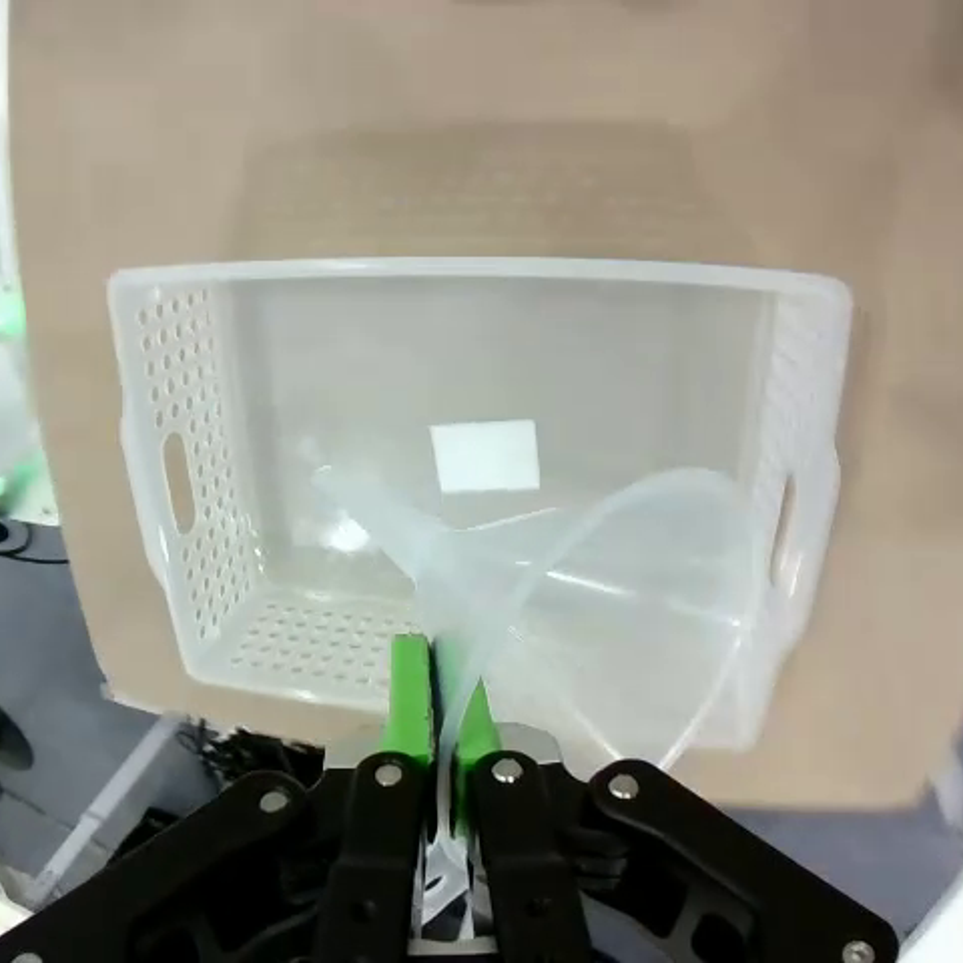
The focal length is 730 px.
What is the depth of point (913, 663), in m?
0.34
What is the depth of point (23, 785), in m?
2.36
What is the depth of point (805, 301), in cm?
24.2
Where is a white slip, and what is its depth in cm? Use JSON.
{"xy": [486, 454], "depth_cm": 35.4}
